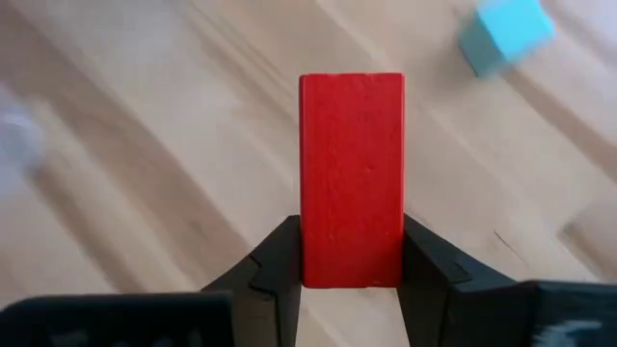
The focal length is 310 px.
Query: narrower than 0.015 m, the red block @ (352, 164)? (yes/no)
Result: No.
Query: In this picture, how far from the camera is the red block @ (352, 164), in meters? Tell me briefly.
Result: In this image, the depth of the red block @ (352, 164) is roughly 0.088 m.
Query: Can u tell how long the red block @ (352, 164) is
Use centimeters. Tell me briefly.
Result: The object referred to as the red block @ (352, 164) is roughly 6.1 cm long.
